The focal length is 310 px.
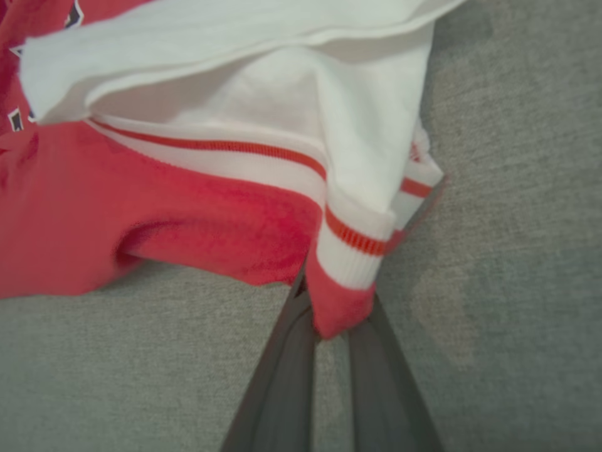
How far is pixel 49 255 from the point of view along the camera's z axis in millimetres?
139

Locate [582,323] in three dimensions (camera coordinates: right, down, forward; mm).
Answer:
(73, 25, 73)

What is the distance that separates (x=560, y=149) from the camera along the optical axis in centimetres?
7.8

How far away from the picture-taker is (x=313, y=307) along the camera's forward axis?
74 mm

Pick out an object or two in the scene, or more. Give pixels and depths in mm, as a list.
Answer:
- striped white cuff (352, 251): 63 mm

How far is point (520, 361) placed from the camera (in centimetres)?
7.9

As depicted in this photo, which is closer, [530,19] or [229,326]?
[530,19]

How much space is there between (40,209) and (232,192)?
0.100 metres

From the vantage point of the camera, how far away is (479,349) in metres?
0.083

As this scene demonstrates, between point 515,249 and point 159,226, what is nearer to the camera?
point 515,249

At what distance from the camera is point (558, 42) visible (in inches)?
3.16

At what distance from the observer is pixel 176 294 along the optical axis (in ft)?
0.428

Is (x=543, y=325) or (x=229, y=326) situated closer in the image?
(x=543, y=325)

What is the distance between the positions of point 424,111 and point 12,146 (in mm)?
197

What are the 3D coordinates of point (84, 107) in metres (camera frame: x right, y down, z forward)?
(-0.068, -0.037, 0.099)

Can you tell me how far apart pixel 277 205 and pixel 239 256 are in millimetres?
22

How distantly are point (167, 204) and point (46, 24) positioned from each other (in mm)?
166

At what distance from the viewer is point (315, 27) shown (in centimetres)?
8.3
